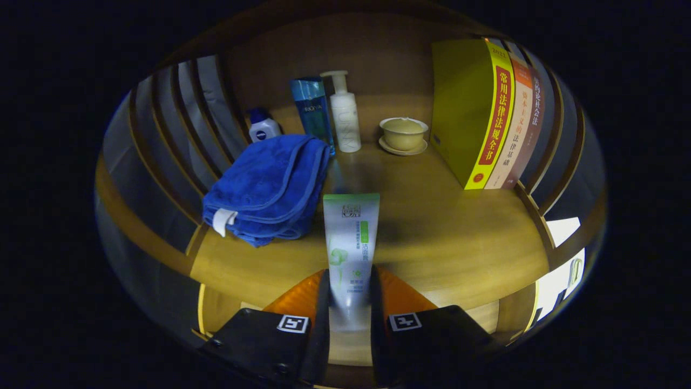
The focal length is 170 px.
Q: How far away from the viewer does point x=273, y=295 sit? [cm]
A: 15.8
